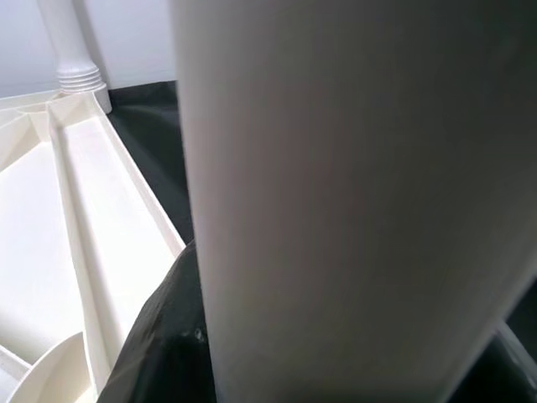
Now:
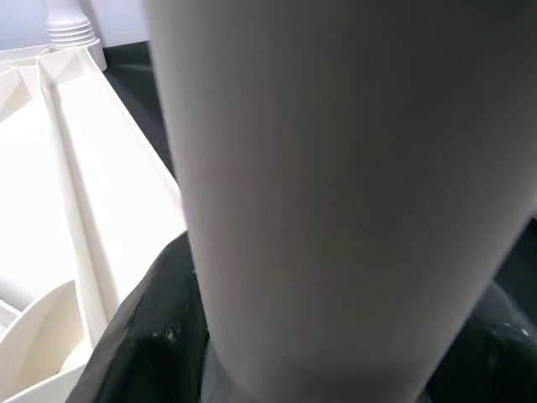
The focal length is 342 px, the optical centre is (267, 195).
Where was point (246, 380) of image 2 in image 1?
out of view
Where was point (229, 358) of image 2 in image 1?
out of view
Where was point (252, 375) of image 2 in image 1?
out of view
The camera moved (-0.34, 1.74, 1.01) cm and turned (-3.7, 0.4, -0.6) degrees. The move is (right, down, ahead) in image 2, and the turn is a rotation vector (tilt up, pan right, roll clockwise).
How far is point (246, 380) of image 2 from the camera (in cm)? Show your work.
Match in image 1: out of view, so can't triangulate
Depth by eye ≈ 6.2 cm
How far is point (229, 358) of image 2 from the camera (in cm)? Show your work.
Match in image 1: out of view, so can't triangulate
Depth by eye ≈ 6.1 cm
